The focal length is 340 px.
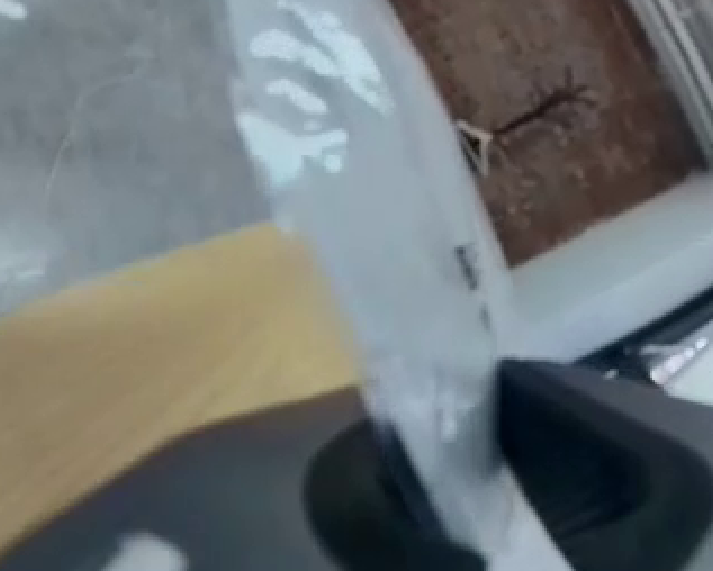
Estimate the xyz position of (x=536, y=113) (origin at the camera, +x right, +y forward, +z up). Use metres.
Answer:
(1.113, 1.772, 1.105)

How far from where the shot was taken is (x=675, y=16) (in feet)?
3.40

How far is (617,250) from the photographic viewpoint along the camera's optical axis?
145.7 cm

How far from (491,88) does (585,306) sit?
5.862ft

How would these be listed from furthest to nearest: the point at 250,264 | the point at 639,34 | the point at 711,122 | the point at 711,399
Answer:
the point at 639,34
the point at 711,122
the point at 711,399
the point at 250,264

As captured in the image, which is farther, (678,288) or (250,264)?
(678,288)

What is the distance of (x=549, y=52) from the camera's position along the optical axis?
1803 mm

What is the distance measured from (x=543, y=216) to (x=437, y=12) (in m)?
1.85

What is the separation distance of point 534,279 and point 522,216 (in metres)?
0.62

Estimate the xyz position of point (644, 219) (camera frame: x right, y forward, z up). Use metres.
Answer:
(1.788, 1.593, 0.339)

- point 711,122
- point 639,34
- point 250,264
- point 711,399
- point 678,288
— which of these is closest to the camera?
point 250,264

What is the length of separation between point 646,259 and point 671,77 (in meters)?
1.79

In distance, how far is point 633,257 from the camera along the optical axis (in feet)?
4.15

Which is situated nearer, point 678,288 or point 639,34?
point 678,288

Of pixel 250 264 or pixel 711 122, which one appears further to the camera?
pixel 711 122

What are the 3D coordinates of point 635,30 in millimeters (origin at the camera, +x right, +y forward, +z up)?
(1995, 1459, 1917)

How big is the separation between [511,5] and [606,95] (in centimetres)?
105.7

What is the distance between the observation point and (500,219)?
7.569 ft

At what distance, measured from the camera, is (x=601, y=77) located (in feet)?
5.58

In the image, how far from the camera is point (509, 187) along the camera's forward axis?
2217 millimetres

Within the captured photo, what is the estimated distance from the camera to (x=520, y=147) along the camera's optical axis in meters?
2.10

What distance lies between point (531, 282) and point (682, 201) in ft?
3.82

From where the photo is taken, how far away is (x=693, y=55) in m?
1.08
